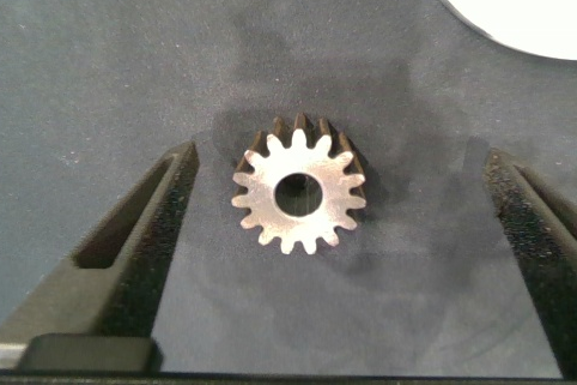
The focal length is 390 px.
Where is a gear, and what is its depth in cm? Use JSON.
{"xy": [299, 192], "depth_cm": 13.7}
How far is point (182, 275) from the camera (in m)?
0.161
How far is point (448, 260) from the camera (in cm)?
16.0
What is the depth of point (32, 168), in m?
0.144
